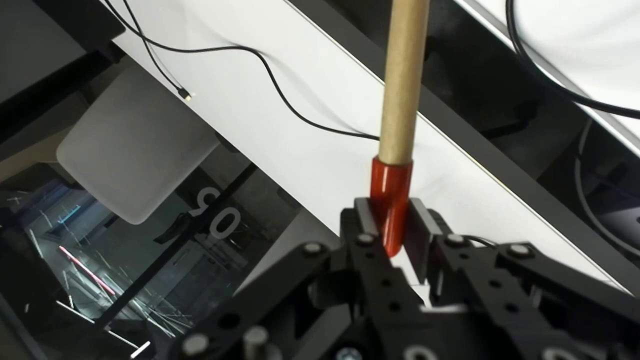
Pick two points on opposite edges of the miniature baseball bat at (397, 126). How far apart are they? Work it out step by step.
Physical span ≈ 1.4 cm
Edges: (381, 125), (415, 129)
Span in pixels = √((415 − 381)² + (129 − 125)²) = 34 px
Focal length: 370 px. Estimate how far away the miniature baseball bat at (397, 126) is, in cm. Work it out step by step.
Distance from the camera = focal length × physical span ÷ span in pixels = 370 × 1.4 ÷ 34 = 15.2 cm
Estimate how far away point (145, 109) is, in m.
1.433
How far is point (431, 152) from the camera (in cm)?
55.1
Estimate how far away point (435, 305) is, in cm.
13.0
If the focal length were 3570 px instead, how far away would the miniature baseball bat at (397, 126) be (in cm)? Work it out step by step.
Distance from the camera = focal length × physical span ÷ span in pixels = 3570 × 1.4 ÷ 34 = 147.0 cm
